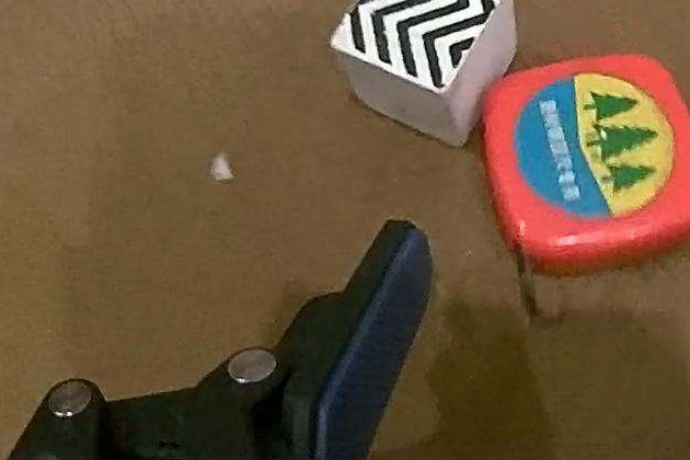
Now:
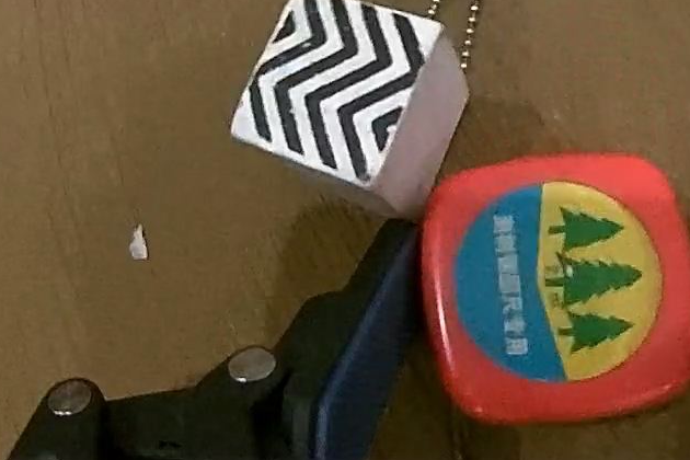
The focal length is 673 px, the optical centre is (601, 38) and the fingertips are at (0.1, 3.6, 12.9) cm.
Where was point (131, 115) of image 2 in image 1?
[206, 71]
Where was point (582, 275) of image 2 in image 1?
[613, 136]
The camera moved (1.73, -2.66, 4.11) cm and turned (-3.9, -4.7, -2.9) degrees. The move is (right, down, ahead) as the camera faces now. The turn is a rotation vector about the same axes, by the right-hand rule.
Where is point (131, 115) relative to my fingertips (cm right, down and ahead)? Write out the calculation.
In image 1: (206, 71)
Lens distortion: too large to triangulate
Estimated depth ≈ 13.6 cm
Right of the camera ≈ -11.6 cm
Down from the camera ≈ 1.9 cm
Offset = (right, down, depth) - fingertips = (-11.6, 1.9, 13.6) - (0.1, 3.6, 12.9) = (-11.7, -1.7, 0.7) cm
Is that point where the fingertips would close? no
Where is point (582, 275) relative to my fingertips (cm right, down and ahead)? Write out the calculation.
In image 1: (613, 136)
Lens distortion: small
Corrected for the turn = (613, 136) rotated by (3.9, 4.7, 2.9) degrees = (664, 92)
Disparity in y = 92 - 275 = -183 px
Pixels from centre = 92 - 38 = 54 px
Depth = (focal length · move down - pixels from centre · move ahead) / disparity = (673 · (-2.66) - 54 · 4.11) / (-183) = (-1790.18 - 221.94) / (-183) = -2012.12 / (-183) = 11.0 cm
Right of the camera = (x - centre x) · depth / focal length = (582 - 601) · 11.0 / 673 = -0.3 cm
Down from the camera = (y - centre y) · depth / focal length = (275 - 38) · 11.0 / 673 = 3.9 cm
Offset = (right, down, depth) - fingertips = (-0.3, 3.9, 11.0) - (0.1, 3.6, 12.9) = (-0.4, 0.3, -1.9) cm
Is that point where the fingertips would close? yes
